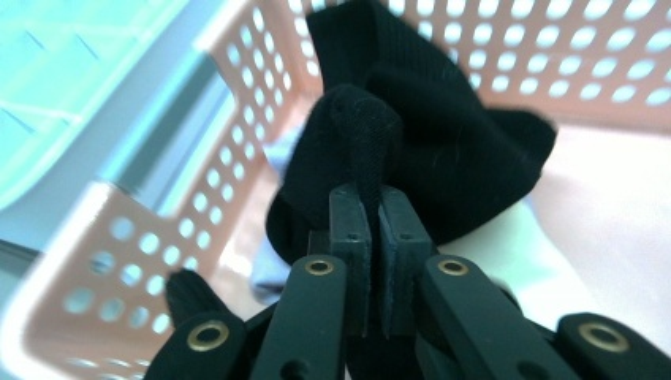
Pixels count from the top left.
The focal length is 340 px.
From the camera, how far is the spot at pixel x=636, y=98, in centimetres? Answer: 17.7
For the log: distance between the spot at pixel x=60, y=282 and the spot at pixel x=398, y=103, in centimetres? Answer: 14.2
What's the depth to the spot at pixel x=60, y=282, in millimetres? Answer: 122
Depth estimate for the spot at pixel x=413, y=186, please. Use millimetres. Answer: 133
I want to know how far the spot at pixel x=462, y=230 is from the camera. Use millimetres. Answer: 137
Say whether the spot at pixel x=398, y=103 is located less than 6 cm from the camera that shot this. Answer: nope
